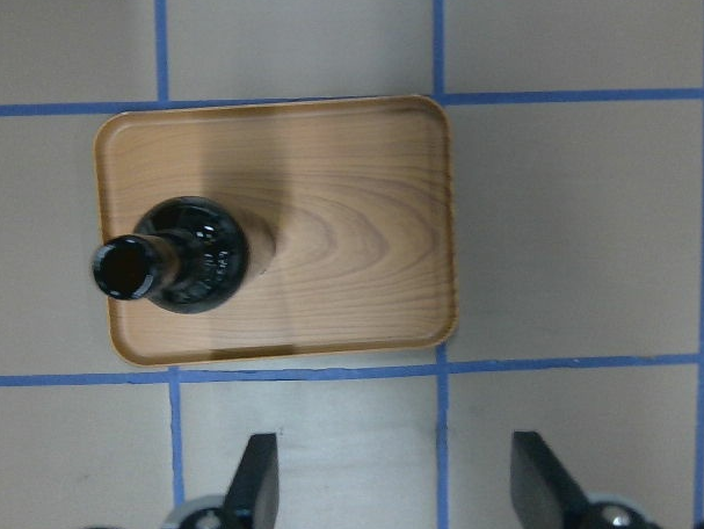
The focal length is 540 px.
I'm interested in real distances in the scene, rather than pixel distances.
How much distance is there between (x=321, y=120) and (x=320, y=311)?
0.559ft

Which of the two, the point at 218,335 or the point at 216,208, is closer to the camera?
the point at 216,208

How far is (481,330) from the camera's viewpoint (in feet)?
1.611

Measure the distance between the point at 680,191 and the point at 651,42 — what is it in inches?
5.36

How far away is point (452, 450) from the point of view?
1.637 ft

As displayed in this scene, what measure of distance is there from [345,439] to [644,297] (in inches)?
11.98

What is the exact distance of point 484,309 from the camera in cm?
48.9

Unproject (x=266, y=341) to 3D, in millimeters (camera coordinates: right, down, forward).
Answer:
(-78, 70, 487)

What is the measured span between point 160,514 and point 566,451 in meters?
0.383

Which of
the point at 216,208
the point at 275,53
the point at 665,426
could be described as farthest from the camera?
the point at 665,426

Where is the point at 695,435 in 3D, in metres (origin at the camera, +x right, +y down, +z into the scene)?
(0.322, 0.161, 0.502)

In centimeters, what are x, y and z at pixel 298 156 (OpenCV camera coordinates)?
(-4.7, -9.6, 47.5)

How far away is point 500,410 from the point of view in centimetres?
49.7

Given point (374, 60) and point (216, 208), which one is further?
point (374, 60)

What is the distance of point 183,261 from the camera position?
0.898ft

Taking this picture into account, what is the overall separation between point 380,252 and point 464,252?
76 mm

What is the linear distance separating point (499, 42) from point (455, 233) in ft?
0.568

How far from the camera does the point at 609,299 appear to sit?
1.610 feet

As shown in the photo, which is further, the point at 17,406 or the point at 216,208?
the point at 17,406

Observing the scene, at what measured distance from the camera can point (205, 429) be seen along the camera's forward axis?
49.4 cm

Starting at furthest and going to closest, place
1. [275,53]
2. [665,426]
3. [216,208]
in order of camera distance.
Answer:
1. [665,426]
2. [275,53]
3. [216,208]

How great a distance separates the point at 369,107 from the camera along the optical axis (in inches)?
18.57

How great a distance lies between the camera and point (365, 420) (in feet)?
1.625
